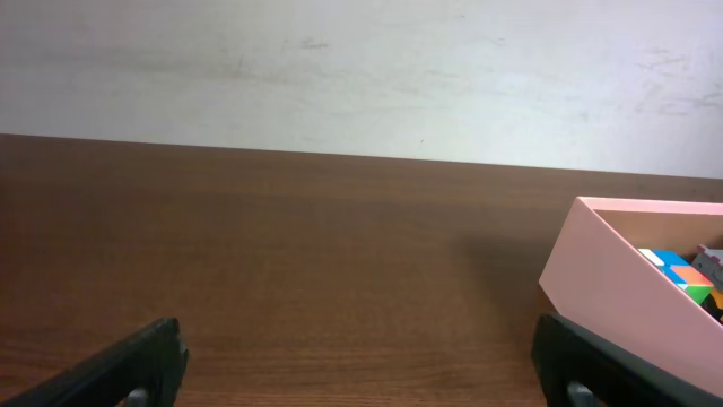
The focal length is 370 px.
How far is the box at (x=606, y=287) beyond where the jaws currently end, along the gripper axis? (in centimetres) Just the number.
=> 16.1
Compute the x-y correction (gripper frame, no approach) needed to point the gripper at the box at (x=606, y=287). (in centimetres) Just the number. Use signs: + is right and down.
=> (19.4, 11.5)
